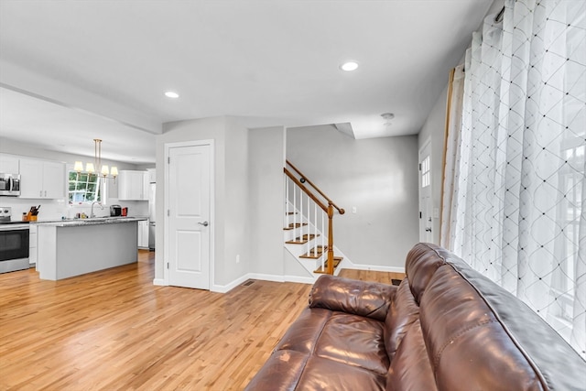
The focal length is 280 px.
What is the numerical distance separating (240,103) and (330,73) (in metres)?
1.26

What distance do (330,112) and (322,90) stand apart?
2.38 feet

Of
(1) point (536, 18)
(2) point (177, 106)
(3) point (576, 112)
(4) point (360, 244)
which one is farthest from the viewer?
(4) point (360, 244)

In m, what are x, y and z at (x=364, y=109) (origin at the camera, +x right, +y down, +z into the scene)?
(0.92, -1.10, 3.57)

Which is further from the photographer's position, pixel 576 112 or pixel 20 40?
pixel 20 40

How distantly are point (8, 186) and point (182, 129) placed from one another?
3.97 m

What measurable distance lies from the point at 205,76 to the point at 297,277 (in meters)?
3.00

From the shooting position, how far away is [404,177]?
5.02 meters

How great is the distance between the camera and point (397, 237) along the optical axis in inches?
199

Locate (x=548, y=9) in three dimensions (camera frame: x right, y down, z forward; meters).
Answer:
(0.97, -0.70, 1.05)

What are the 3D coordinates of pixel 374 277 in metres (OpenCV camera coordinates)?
(1.36, 1.37, 4.63)

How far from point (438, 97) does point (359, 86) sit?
97cm

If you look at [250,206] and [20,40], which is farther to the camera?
[250,206]

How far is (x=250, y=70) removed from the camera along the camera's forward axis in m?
2.53

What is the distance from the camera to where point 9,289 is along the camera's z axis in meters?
3.90

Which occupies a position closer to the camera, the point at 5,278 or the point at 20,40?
the point at 20,40

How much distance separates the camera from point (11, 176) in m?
5.27

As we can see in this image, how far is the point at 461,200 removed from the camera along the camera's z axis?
1.98m

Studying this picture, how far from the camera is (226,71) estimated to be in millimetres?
2562

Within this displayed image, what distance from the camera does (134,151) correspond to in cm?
649

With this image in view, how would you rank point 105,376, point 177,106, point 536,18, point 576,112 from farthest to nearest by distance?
point 177,106 → point 105,376 → point 536,18 → point 576,112

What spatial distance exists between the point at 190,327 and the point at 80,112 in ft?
9.43

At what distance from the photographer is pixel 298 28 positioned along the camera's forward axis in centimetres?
194
